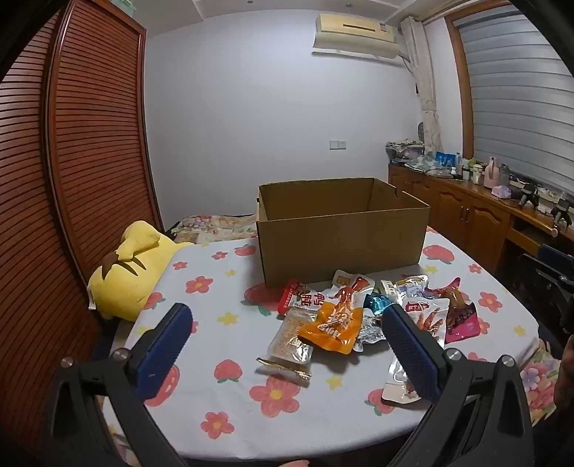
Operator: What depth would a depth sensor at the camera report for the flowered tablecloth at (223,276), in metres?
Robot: 0.4 meters
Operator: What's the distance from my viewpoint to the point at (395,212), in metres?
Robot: 0.3 meters
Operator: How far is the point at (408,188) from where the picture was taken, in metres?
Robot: 1.9 meters
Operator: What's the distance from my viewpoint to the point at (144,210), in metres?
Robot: 1.1 meters
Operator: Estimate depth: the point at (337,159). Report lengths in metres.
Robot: 2.2 meters
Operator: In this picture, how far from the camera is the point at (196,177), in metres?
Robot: 2.1 meters
